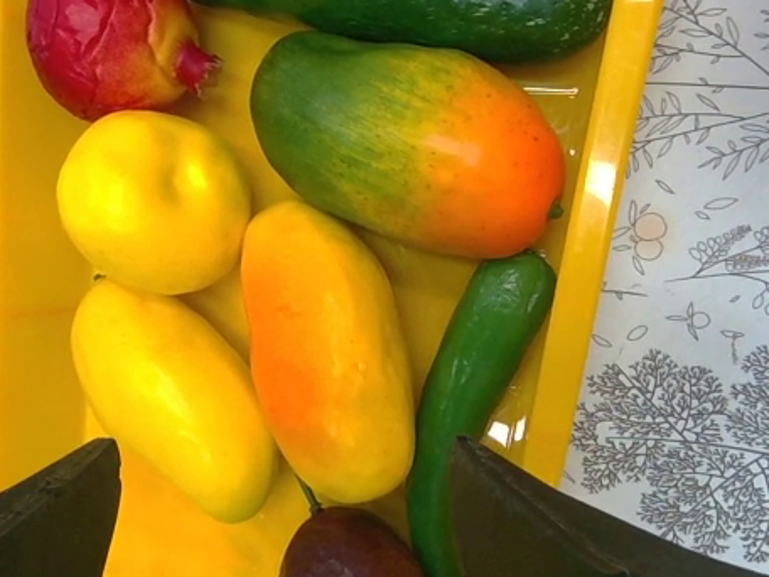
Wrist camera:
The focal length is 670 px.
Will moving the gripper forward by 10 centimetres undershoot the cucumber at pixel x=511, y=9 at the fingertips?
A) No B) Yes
B) Yes
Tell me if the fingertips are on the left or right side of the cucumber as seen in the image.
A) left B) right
A) left
